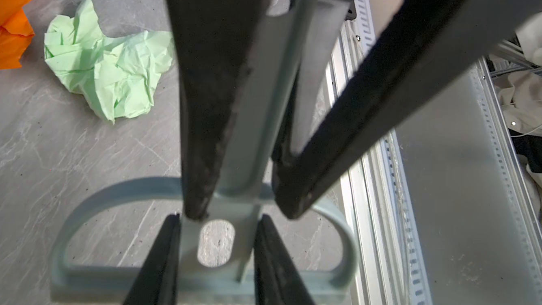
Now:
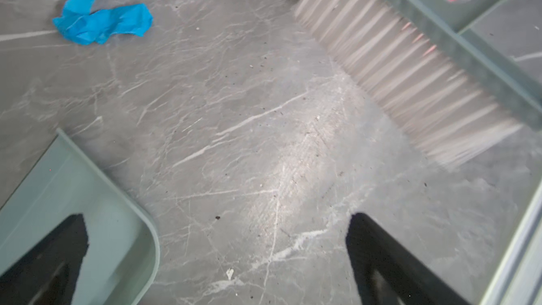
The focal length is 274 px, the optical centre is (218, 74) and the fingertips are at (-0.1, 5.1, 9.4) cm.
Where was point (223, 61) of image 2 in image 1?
[47, 245]
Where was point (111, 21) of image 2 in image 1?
out of view
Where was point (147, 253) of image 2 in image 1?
out of view
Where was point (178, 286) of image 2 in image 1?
out of view
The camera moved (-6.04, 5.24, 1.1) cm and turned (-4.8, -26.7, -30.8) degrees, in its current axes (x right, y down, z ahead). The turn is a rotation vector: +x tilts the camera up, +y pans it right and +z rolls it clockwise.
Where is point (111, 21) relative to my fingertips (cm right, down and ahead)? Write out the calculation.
Same point in image 1: out of view, so can't triangulate
Depth by eye ≈ 20.9 cm
Right of the camera ≈ -8.1 cm
Down from the camera ≈ -3.8 cm
From the fingertips = (right, down, depth) − fingertips = (-8.1, -3.8, 20.9) − (-0.1, 5.1, 9.4) = (-8.0, -8.9, 11.5) cm
If I closed now, would that point be between the fingertips? no
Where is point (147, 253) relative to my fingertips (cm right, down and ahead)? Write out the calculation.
Same point in image 1: out of view, so can't triangulate
Depth by eye ≈ 21.0 cm
Right of the camera ≈ -5.4 cm
Down from the camera ≈ 12.9 cm
From the fingertips = (right, down, depth) − fingertips = (-5.4, 12.9, 21.0) − (-0.1, 5.1, 9.4) = (-5.3, 7.8, 11.6) cm
If I closed now, would that point be between the fingertips? no
